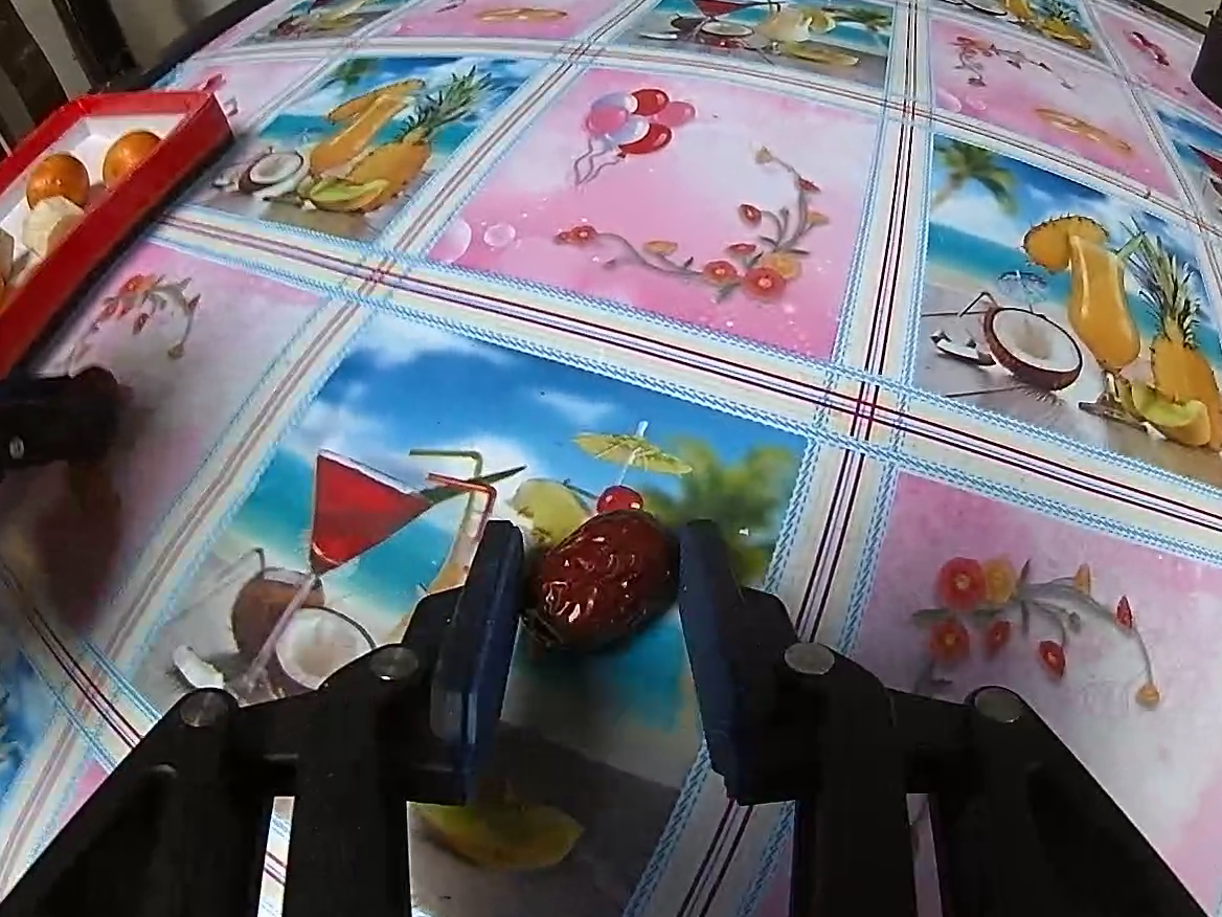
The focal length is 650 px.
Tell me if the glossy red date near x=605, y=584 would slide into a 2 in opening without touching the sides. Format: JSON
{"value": true}
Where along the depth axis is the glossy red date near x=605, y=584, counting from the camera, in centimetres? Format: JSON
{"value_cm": 11.0}
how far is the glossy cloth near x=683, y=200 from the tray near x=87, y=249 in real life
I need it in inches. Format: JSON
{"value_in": 9.3}
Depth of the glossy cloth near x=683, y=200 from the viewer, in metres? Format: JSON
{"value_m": 0.197}
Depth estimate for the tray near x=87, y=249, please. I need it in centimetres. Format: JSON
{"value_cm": 19.9}
